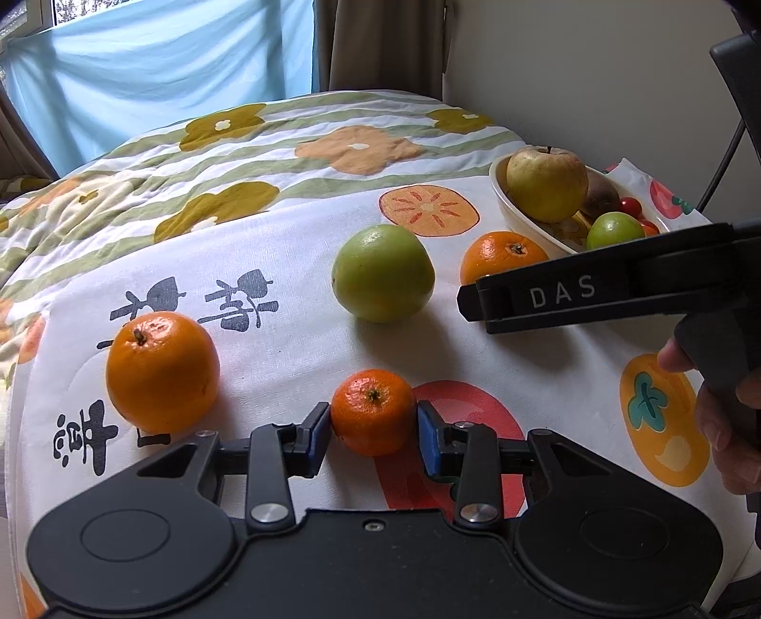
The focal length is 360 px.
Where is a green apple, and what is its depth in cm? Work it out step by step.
Position in the image: (384, 276)
Endpoints: (335, 295), (427, 254)
Size in pixels = √((427 − 335)² + (295 − 254)²) = 101 px
True size ≈ 5.3 cm
Distance from the camera = focal length × true size / size in pixels = 360 × 5.3 / 101 = 18.9 cm
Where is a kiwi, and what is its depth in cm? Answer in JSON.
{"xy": [603, 198], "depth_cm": 26.0}
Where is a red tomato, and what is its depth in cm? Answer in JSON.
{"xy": [630, 205], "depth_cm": 26.6}
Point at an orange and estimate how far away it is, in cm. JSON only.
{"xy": [162, 366], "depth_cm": 13.1}
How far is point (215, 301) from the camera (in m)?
0.210
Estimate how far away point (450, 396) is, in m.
0.175
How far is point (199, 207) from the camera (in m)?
0.588
